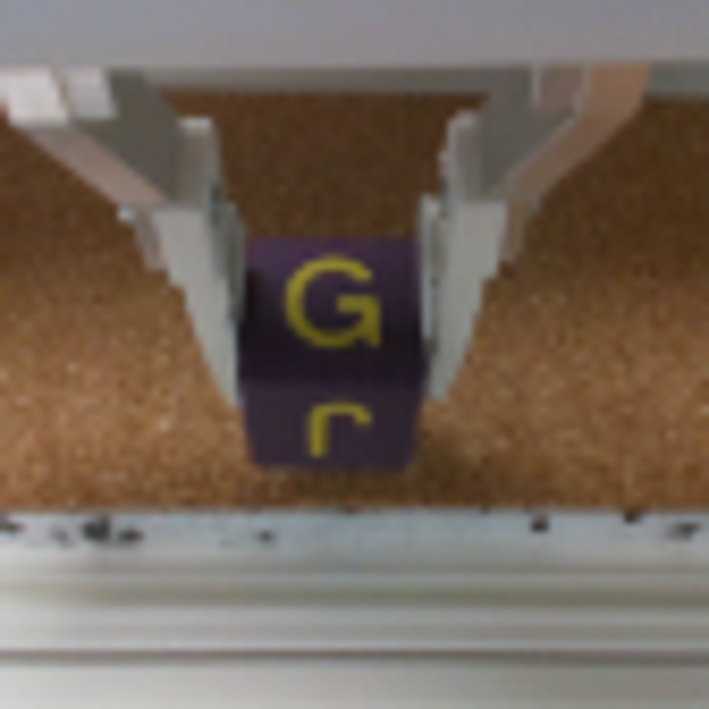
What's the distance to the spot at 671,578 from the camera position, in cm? The spot at 671,578 appears at a camera distance of 21.0 centimeters.
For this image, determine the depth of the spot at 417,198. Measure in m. Looking through the camera, the spot at 417,198 is about 0.360 meters away.
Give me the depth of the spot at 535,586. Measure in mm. The range from the camera to the spot at 535,586 is 207 millimeters.
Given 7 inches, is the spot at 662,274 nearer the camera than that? No
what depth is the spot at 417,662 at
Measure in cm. The camera is separated from the spot at 417,662 by 19.1 centimeters.
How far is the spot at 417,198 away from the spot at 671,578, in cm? Between the spot at 417,198 and the spot at 671,578, the distance is 19.6 centimeters.
